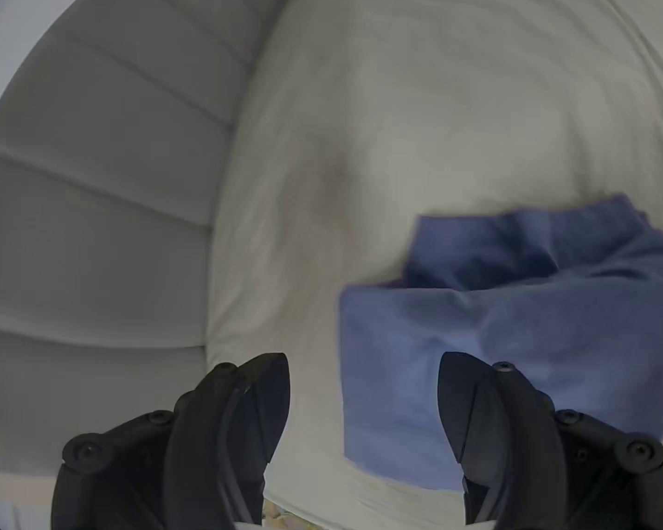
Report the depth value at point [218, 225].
approximately 13.7 in
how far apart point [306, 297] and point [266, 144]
approximately 8.2 in
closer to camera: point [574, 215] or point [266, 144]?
point [574, 215]
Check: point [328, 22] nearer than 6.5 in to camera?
no
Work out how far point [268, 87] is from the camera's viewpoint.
approximately 13.6 in
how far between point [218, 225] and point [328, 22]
approximately 14.1 in
